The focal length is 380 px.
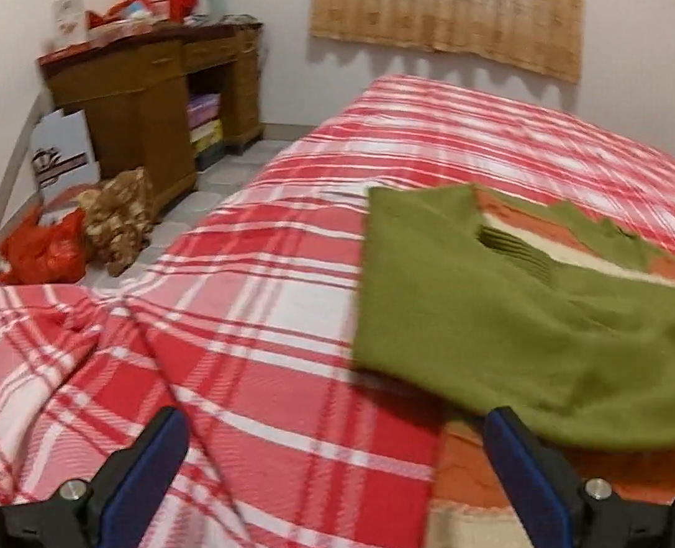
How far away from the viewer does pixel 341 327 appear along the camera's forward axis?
220 mm

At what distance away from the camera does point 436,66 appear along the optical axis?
72.68 inches

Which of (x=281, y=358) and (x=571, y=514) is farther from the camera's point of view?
(x=281, y=358)

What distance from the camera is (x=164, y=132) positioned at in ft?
4.438

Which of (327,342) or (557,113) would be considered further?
(557,113)

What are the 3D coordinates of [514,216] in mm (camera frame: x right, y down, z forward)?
(180, -61, 356)

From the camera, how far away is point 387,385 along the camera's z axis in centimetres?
19.1

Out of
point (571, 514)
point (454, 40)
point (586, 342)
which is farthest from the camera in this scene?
point (454, 40)

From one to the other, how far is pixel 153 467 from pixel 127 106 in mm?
1493

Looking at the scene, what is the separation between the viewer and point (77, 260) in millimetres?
1113

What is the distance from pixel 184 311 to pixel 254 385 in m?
0.076

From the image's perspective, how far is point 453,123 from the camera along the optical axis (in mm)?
684

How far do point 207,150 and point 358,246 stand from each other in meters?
1.795

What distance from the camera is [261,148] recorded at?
2.130 metres

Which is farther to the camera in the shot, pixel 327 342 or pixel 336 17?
pixel 336 17

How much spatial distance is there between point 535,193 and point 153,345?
17.73 inches

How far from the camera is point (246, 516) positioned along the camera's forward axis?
5.31 inches

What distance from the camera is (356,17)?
172.1cm

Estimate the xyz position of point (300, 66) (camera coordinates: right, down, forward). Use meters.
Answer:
(-0.210, -1.235, 2.010)

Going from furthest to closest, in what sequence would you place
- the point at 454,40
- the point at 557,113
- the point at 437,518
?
the point at 454,40
the point at 557,113
the point at 437,518

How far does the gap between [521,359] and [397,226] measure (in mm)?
124

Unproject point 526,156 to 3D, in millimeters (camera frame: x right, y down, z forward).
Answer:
(321, -207, 572)

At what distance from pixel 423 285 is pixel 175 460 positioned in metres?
0.164
